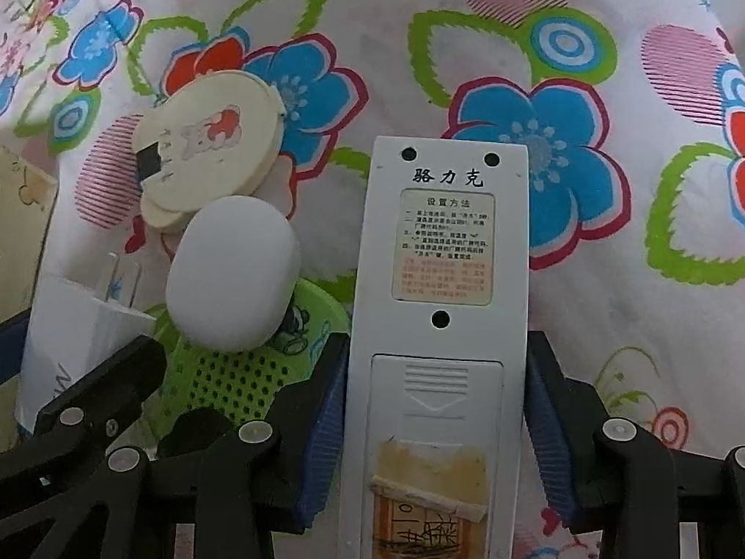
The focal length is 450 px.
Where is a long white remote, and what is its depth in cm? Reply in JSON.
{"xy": [441, 293], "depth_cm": 11.1}
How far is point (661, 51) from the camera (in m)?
0.193
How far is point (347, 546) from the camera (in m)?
0.090
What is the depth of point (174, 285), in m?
0.139
